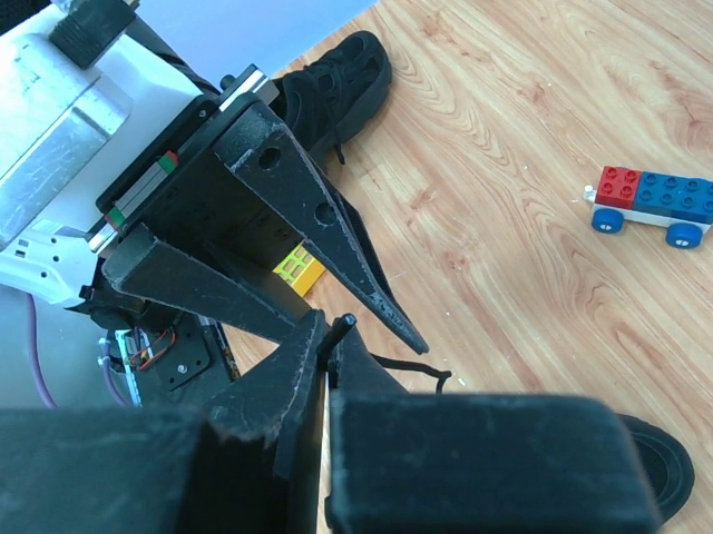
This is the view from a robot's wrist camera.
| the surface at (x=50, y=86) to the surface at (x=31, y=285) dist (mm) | 419 |
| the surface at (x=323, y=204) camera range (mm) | 170 |
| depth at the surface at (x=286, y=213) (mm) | 163 |
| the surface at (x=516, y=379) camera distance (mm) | 454 |
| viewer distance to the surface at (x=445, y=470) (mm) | 31 |
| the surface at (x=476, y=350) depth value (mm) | 475 |
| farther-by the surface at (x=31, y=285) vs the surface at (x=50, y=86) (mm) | 339 |
